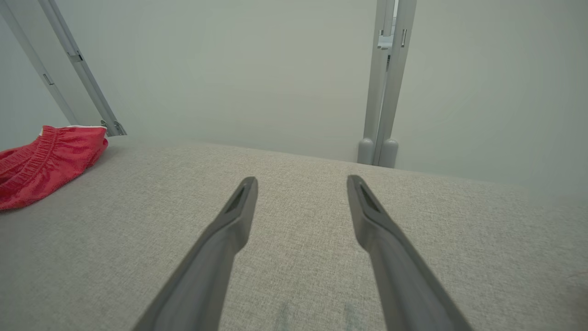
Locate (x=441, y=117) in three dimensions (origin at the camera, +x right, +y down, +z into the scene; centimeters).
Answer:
(34.1, -11.1, 51.4)

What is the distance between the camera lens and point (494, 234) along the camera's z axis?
200 mm

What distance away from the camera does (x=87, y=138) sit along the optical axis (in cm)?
33.4

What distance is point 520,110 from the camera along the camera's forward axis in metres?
0.453

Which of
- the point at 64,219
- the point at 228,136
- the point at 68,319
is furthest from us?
the point at 228,136

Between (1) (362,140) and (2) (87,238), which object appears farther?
(1) (362,140)

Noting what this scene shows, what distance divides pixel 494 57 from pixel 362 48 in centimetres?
25.5

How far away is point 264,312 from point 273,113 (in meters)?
0.543

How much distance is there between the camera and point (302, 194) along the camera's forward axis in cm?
25.8

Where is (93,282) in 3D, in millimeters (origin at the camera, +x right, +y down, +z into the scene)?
(-175, 101, 187)

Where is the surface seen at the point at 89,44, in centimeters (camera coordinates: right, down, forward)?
(-65.8, -39.1, 68.5)

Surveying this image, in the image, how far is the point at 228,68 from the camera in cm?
59.9

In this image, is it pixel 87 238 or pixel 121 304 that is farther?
pixel 87 238

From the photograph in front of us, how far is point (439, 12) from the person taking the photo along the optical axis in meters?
0.410

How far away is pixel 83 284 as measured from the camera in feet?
0.608

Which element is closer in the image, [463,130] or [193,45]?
[463,130]

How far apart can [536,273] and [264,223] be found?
23.0 centimetres

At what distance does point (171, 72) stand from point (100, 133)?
1.266 ft

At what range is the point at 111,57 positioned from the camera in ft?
2.268

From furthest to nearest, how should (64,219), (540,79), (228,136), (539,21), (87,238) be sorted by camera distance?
(228,136)
(540,79)
(539,21)
(64,219)
(87,238)

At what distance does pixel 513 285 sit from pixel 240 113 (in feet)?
2.149

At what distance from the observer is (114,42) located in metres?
0.656

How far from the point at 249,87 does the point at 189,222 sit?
46.8 centimetres
